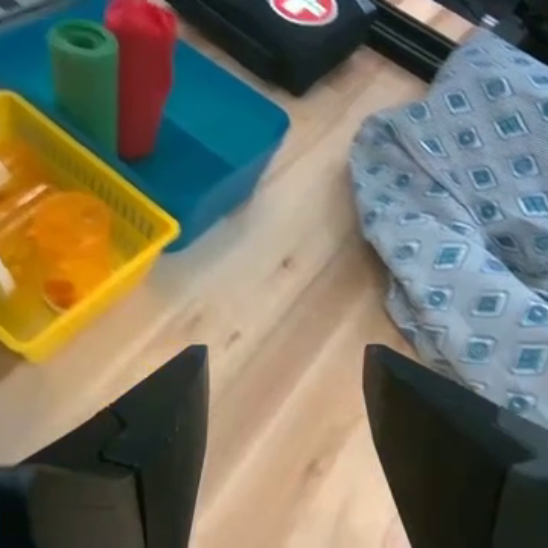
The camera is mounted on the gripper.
Q: distance gripper fingertips→the green roll at (82, 64)?
a) 41.5 cm
b) 24.6 cm
A: b) 24.6 cm
Q: How far forward is the red roll at (143, 69), measured from the fingertips along where the gripper points?
a) 9.7 cm
b) 15.5 cm
c) 24.8 cm
A: c) 24.8 cm
Q: Relative to the gripper's current aim, how far over and up or down is the red roll at (143, 69)?
a) right 7.9 cm and up 7.5 cm
b) right 7.9 cm and down 7.5 cm
c) left 7.9 cm and down 7.5 cm
d) left 7.9 cm and up 7.5 cm
A: d) left 7.9 cm and up 7.5 cm
